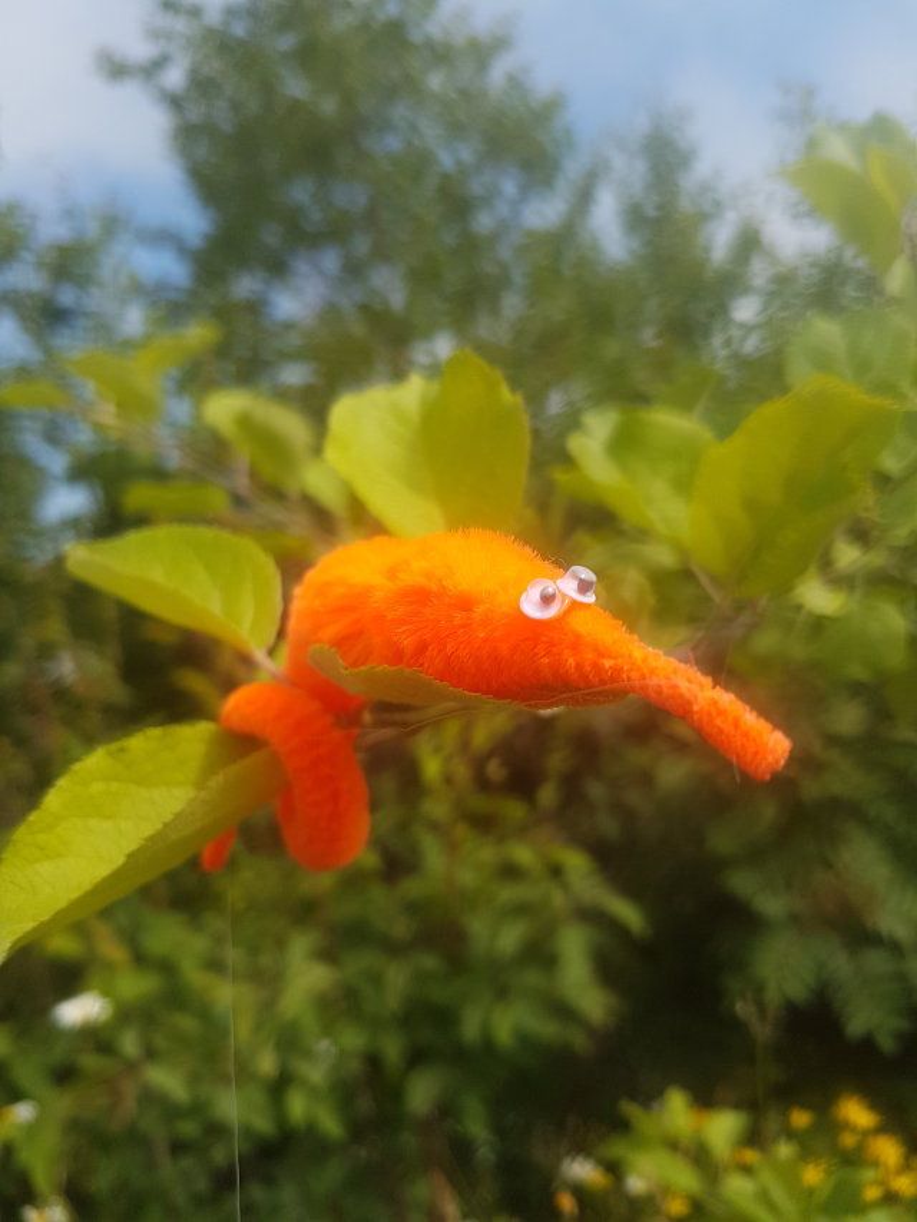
| the green leaf at pixel (784, 483) z-depth | 0.22 m. |
